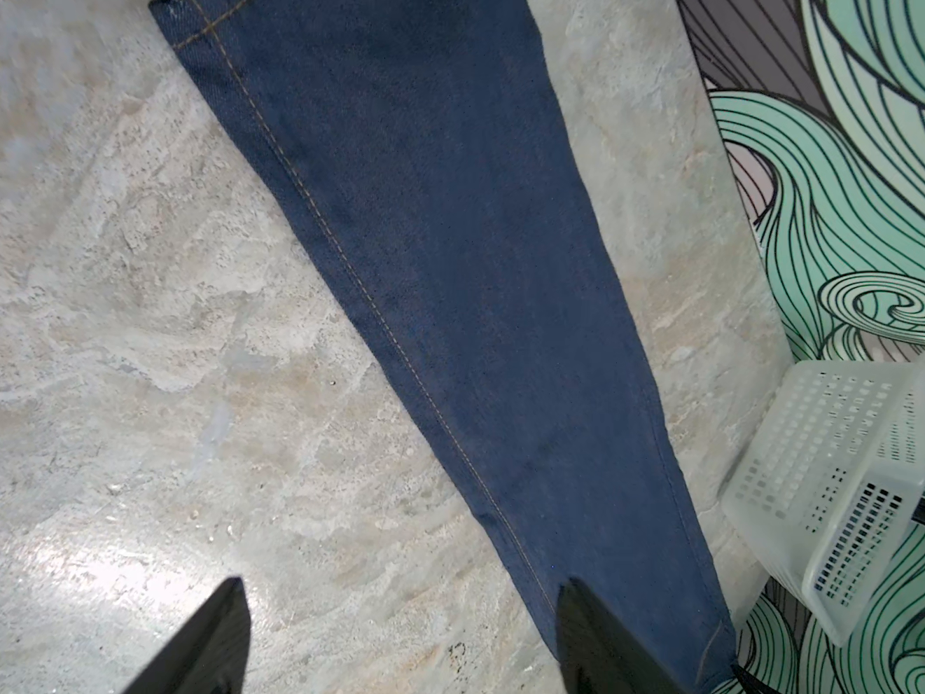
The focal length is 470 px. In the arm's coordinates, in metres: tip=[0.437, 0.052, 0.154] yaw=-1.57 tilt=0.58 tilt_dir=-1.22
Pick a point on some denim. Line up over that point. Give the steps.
Denim: at (349, 30)
Going straight down, the gripper lands at: (237, 368)
Error right in the picture ≈ 0.058 m
Error up in the picture ≈ 0.133 m
Picture right, in the arm's axes = (cos(yaw), sin(yaw)) = (cos(-1.57), sin(-1.57)) = (0.001, -1.000)
Picture up, in the arm's axes = (-sin(yaw), cos(yaw)) = (1.000, 0.001)
Move = error right * picture right + error up * picture up = 0.058 * (0.001, -1.000) + 0.133 * (1.000, 0.001) = (0.133, -0.058) m
Target = tip + move = (0.437, 0.052) + (0.133, -0.058) = (0.570, -0.006) m
Length of the move = sqrt(0.133^2 + (-0.058)^2) = 0.145 m
Lined up before moving (within 0.02 m)? 0.145 >= 0.02, so no
